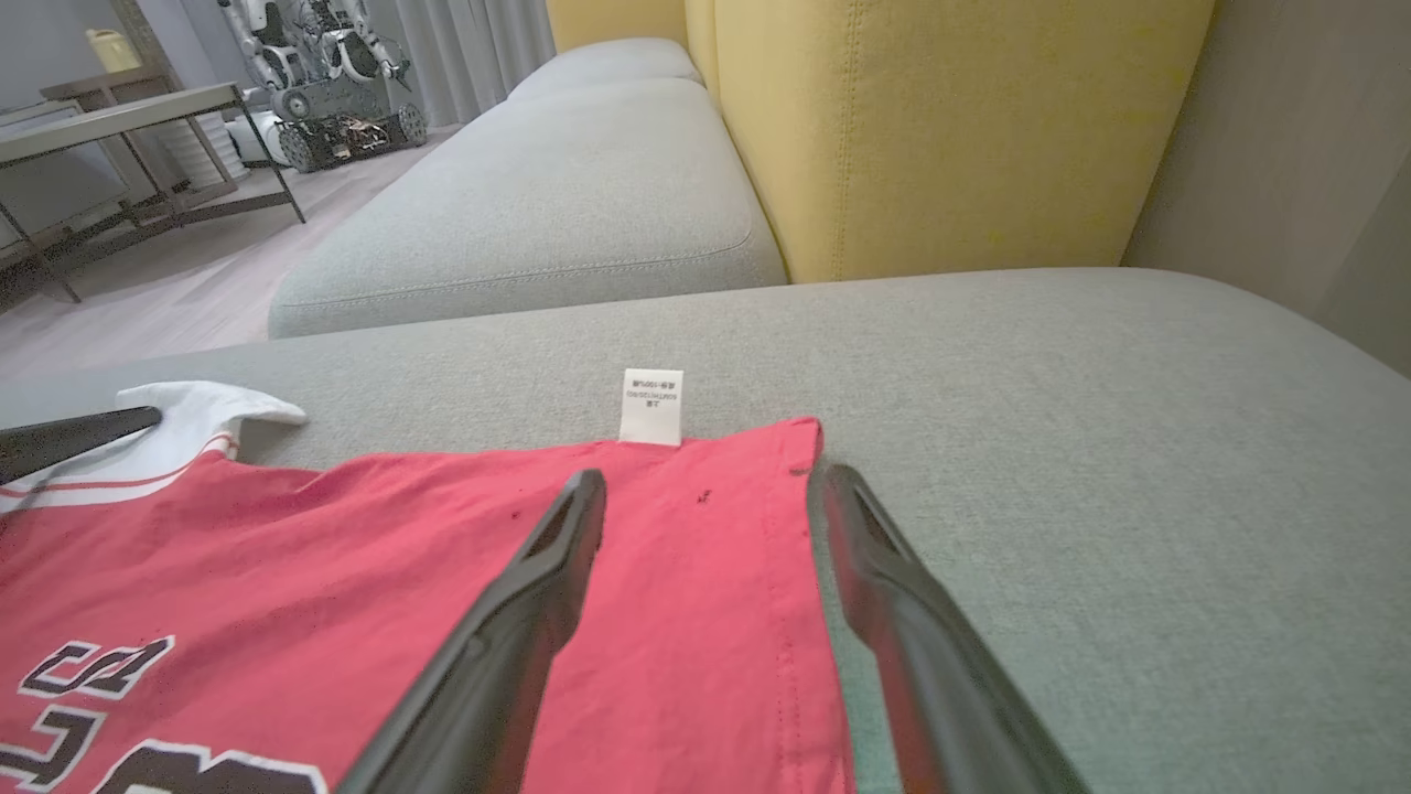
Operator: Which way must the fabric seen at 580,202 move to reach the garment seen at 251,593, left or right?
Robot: Left.
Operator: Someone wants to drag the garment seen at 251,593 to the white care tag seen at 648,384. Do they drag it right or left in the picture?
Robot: Right.
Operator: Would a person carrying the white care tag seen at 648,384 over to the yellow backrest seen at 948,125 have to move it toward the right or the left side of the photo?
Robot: Right.
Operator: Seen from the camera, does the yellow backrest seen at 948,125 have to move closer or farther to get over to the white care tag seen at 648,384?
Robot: Closer.
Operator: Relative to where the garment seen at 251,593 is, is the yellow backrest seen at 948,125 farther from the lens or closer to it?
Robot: Farther.
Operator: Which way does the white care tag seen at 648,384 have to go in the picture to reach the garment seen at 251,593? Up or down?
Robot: Down.
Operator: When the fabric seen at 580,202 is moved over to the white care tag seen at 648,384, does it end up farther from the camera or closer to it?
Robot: Closer.
